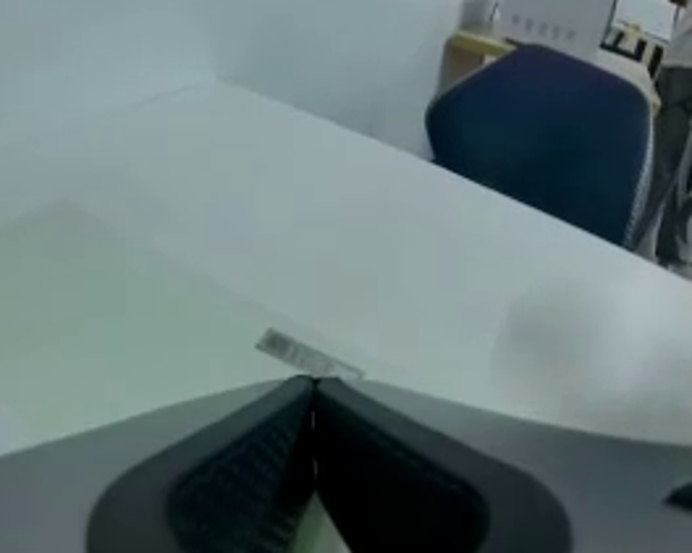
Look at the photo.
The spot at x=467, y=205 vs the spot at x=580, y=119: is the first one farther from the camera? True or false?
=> false
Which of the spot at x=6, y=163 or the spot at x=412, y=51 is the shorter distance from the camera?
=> the spot at x=6, y=163
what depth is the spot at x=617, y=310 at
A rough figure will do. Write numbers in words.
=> ten inches
